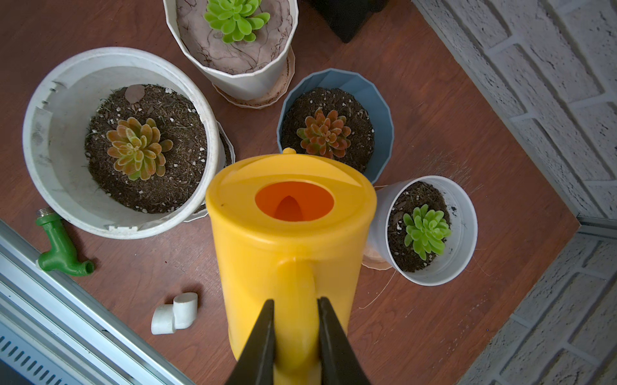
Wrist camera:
### How far from the camera would you say point (61,348) is?
Options: 33.2 cm | 56.1 cm | 11.7 cm | 19.7 cm
33.2 cm

### Check: point (204,262) nearer than 70 cm to camera?
Options: No | Yes
Yes

### What distance is point (206,277) from the camera at?
Options: 18.9 cm | 35.9 cm
35.9 cm

### What's the camera depth reading for point (467,212)?
Options: 29.1 cm | 63.5 cm
29.1 cm

### Which of these is closer to the viewer: point (238,60) or point (360,295)?
Options: point (238,60) | point (360,295)
point (238,60)

### Estimate, in the real 3D scene, the distance from point (467,212) to point (360,295).
Options: 40.9 cm | 21.8 cm
21.8 cm

### What's the camera depth reading for point (264,116)?
Options: 35.9 cm | 17.1 cm
35.9 cm

